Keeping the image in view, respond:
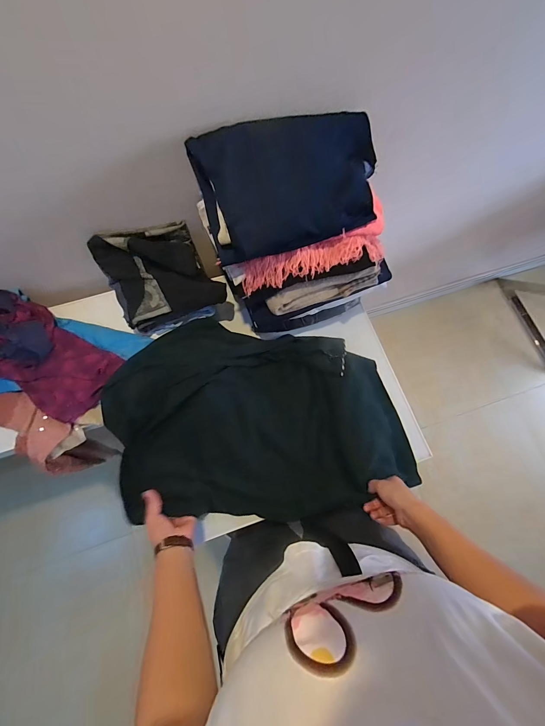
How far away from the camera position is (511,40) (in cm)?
114.7

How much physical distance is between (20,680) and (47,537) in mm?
555

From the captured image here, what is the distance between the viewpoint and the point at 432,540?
484mm

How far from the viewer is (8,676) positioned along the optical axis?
1.319m

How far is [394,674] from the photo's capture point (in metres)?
0.208

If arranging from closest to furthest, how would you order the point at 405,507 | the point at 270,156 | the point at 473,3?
the point at 270,156, the point at 405,507, the point at 473,3

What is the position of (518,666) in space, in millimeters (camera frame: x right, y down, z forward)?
(156, 193, 196)

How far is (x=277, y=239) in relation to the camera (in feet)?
1.619

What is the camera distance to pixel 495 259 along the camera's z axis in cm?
156.0

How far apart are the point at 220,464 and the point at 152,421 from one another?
0.586ft

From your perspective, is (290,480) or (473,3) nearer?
(290,480)

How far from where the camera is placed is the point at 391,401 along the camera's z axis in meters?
0.750

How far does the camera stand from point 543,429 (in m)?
1.385

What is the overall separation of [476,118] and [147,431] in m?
1.791

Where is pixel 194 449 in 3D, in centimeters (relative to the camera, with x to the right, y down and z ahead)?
(-17.3, 19.3, 68.9)

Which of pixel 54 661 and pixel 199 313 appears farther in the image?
pixel 54 661

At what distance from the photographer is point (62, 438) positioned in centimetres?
65.3

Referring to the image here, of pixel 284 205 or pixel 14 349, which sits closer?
pixel 284 205

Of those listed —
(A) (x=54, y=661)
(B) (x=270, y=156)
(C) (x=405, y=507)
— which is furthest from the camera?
(A) (x=54, y=661)

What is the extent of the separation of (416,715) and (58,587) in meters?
1.861

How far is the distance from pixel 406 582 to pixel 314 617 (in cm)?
8.7

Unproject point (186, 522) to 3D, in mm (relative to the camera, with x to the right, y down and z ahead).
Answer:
(-158, 293, 565)

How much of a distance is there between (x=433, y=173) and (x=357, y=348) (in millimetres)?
1322
